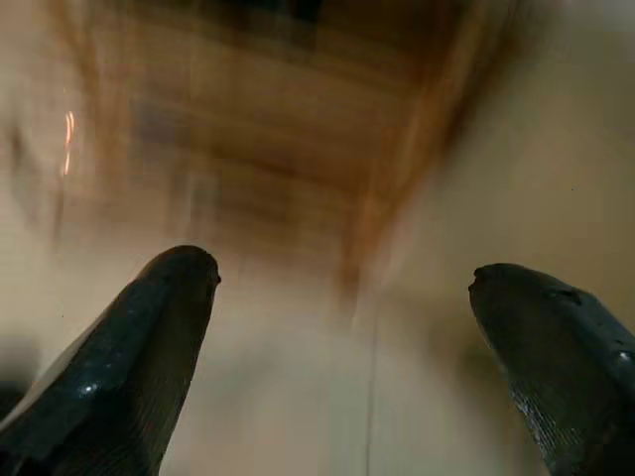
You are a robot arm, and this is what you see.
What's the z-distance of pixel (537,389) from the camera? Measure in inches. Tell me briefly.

That's 3.0 inches.

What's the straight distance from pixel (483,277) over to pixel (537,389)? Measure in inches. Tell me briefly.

Estimated: 1.1 inches.

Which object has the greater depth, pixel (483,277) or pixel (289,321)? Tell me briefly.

Pixel (289,321).

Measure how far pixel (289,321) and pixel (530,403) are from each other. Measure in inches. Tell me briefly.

About 31.7 inches, straight-line.

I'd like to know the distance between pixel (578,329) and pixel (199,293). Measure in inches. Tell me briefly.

I'd say 2.8 inches.

